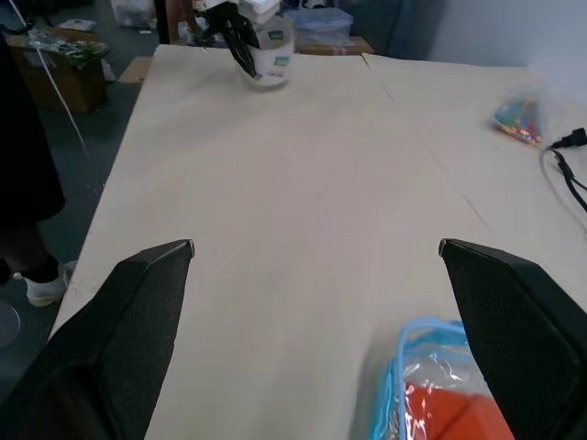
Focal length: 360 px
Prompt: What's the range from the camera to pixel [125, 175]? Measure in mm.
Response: 391 mm.

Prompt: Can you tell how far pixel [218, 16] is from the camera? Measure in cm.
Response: 47.0 cm.

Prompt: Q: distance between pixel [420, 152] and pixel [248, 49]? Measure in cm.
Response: 27.8 cm.

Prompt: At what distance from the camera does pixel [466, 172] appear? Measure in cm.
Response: 46.6 cm.

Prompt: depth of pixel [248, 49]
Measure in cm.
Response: 50.2 cm.

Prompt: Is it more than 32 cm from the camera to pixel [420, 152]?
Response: Yes.

